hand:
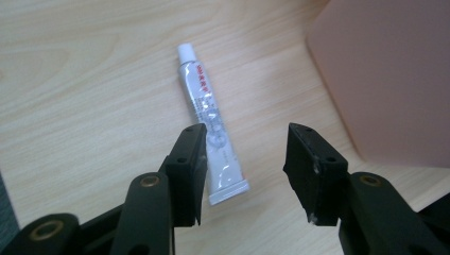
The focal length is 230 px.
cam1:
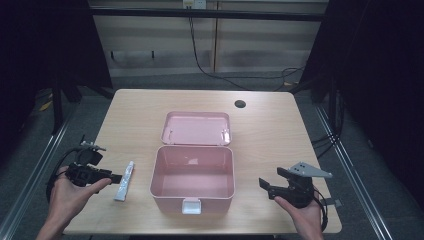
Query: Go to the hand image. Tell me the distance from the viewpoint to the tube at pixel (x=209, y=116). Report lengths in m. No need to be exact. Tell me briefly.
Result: 0.18m from the camera.
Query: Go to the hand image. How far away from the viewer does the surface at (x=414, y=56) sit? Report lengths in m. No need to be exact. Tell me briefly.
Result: Close to 0.13m.
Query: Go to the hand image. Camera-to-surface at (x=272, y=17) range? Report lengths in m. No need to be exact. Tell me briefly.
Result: Roughly 0.22m from the viewpoint.
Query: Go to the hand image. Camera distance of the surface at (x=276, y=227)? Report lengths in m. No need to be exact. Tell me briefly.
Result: 0.19m, roughly.
